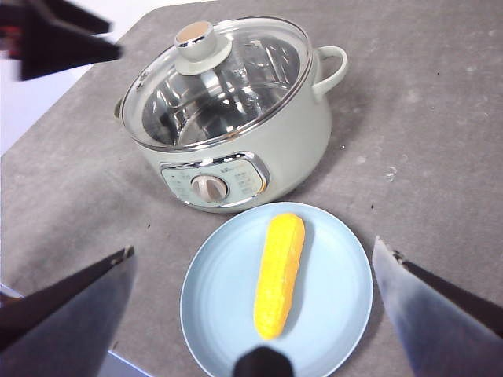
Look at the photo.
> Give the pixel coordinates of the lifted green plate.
Lifted green plate not visible
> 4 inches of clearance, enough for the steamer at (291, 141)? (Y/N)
N
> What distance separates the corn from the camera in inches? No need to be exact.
Approximately 14 inches
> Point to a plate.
(330, 290)
